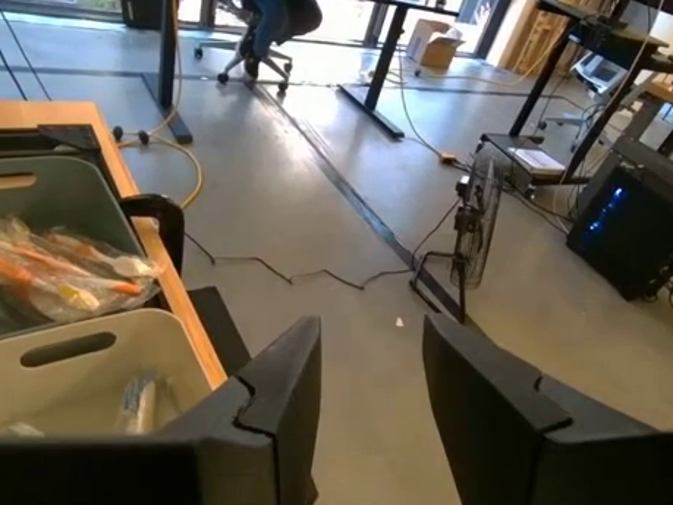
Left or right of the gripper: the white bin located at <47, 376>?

left

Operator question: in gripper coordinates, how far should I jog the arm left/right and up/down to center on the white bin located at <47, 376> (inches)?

left: 8.0 inches, then down: 5.3 inches

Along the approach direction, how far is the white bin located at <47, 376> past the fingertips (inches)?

6.6 inches

